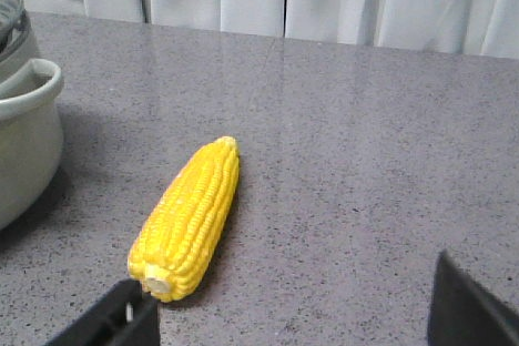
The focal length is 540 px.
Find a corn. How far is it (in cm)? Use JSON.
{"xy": [174, 246], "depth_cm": 34.8}
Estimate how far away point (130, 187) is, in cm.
46.9
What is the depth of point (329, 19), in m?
0.740
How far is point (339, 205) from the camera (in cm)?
46.2
